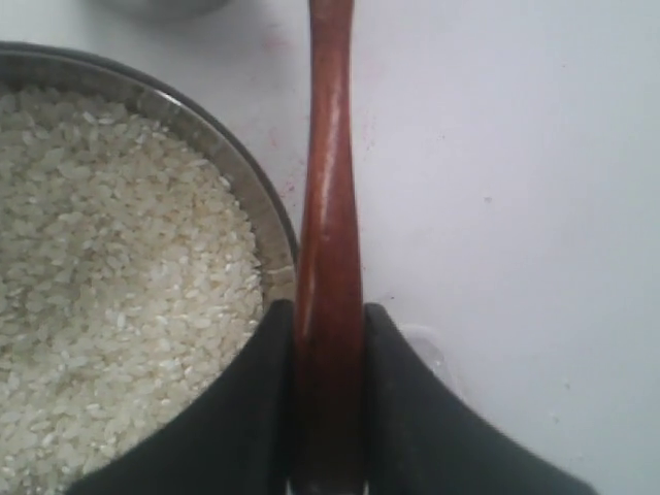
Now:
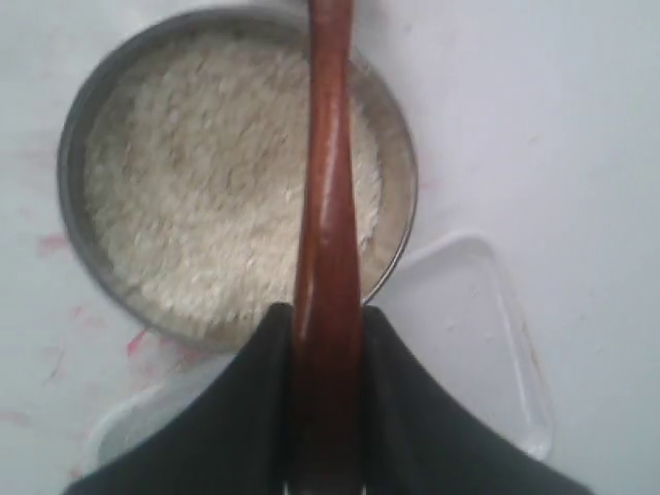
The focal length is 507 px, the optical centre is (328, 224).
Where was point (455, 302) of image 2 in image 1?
hidden
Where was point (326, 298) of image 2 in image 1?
moved
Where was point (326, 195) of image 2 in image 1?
moved
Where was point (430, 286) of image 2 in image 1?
hidden
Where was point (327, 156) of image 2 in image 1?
moved
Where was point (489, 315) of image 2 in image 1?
hidden
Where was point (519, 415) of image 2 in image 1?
out of view
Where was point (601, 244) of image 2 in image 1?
[581, 316]
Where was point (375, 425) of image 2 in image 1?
on the gripper
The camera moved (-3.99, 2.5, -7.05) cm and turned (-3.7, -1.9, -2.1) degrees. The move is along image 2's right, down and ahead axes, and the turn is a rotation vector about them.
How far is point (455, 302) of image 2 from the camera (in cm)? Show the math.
In image 1: hidden, so can't triangulate
Depth by eye ≈ 31.8 cm
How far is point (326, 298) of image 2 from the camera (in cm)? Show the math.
In image 1: it moved, so can't triangulate
Depth by eye ≈ 9.8 cm
